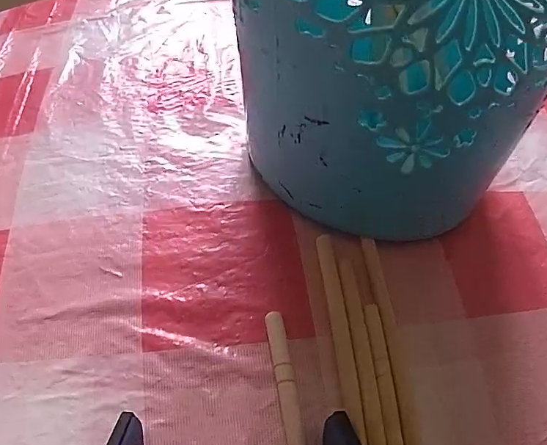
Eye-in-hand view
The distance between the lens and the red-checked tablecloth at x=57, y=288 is 14.2 cm.
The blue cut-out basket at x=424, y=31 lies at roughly 9.1 cm from the camera.
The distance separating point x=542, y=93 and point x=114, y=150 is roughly 16.1 cm.
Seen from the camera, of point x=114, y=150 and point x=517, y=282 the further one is point x=114, y=150.
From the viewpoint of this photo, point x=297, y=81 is 12.3 cm away.
